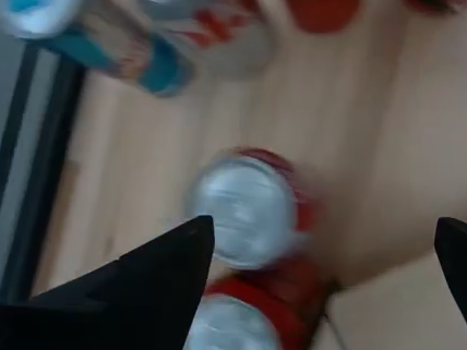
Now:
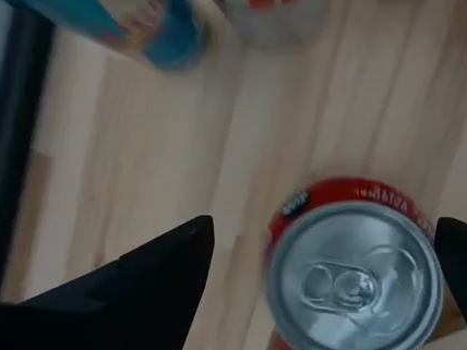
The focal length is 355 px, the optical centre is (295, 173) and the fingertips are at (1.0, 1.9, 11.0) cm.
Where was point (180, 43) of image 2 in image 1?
[166, 75]
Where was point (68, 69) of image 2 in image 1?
[93, 98]
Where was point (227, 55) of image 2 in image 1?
[203, 84]
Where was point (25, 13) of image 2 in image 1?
[65, 60]
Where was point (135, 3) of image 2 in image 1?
[124, 47]
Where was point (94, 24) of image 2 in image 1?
[102, 64]
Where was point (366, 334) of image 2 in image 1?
[243, 236]
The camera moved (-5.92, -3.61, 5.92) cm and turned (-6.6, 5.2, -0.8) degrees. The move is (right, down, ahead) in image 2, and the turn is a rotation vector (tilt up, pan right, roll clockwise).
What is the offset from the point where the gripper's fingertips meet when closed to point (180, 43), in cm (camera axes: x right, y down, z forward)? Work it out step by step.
Match in image 1: (166, 75)
Lens distortion: small
Corrected for the turn = (166, 75) rotated by (6.6, -5.2, 0.8) degrees = (124, 22)
Disparity in x = 124 - 180 = -56 px
Pixels from centre = 124 - 295 = -171 px
Depth = (focal length · move right - pixels from centre · move ahead) / disparity = (355 · (-5.92) - (-171) · 5.92) / (-56) = (-2101.6 - (-1012.32)) / (-56) = -1089.28 / (-56) = 19.5 cm
Right of the camera = (x - centre x) · depth / focal length = (180 - 295) · 19.5 / 355 = -6.3 cm
Down from the camera = (y - centre y) · depth / focal length = (43 - 173) · 19.5 / 355 = -7.1 cm
Offset = (right, down, depth) - fingertips = (-6.3, -7.1, 19.5) - (1.0, 1.9, 11.0) = (-7.3, -9.0, 8.5) cm
Would the fingertips close on that exact spot? no
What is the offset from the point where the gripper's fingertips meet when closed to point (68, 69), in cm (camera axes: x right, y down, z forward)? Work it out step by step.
Match in image 1: (93, 98)
Lens distortion: small
Corrected for the turn = (93, 98) rotated by (6.6, -5.2, 0.8) degrees = (41, 45)
Disparity in x = 41 - 68 = -27 px
Pixels from centre = 41 - 295 = -254 px
Depth = (focal length · move right - pixels from centre · move ahead) / disparity = (355 · (-5.92) - (-254) · 5.92) / (-27) = (-2101.6 - (-1503.68)) / (-27) = -597.92 / (-27) = 22.1 cm
Right of the camera ≈ -14.3 cm
Down from the camera ≈ -6.6 cm
Offset = (right, down, depth) - fingertips = (-14.3, -6.6, 22.1) - (1.0, 1.9, 11.0) = (-15.3, -8.5, 11.1) cm
Would the fingertips close on that exact spot? no
